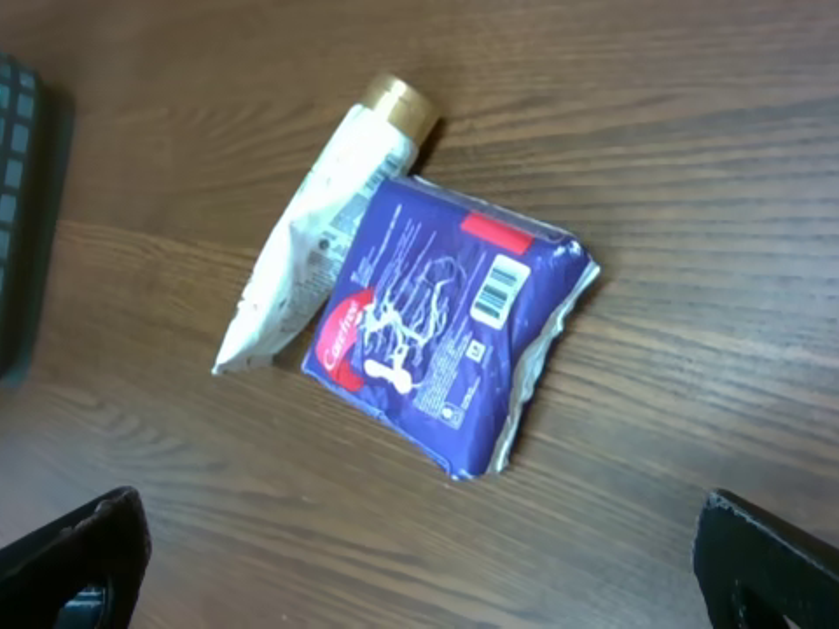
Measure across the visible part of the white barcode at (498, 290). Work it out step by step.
True size ≈ 3.3 cm
Edges: (484, 321), (514, 260)
Size in the image = √((514 - 484)² + (321 - 260)²) = 68 px
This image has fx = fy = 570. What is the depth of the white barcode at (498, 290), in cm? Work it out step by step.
Distance from the camera = focal length · true size / size in the image = 570 · 3.3 / 68 = 27.7 cm
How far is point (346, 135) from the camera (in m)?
0.346
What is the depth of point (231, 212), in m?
0.466
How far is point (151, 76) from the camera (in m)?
0.553
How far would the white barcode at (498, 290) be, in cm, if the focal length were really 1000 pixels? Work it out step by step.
Distance from the camera = focal length · true size / size in the image = 1000 · 3.3 / 68 = 48.5 cm
